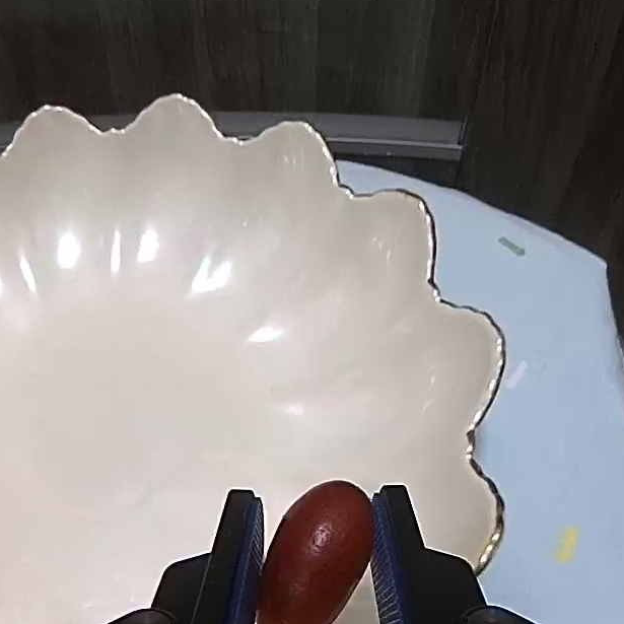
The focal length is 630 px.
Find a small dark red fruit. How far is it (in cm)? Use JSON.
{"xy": [314, 560], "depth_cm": 10.6}
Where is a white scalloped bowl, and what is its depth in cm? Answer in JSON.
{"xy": [100, 356], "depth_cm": 25.7}
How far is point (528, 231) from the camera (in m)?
0.299
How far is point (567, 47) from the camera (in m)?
0.395
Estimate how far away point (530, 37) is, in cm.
39.2
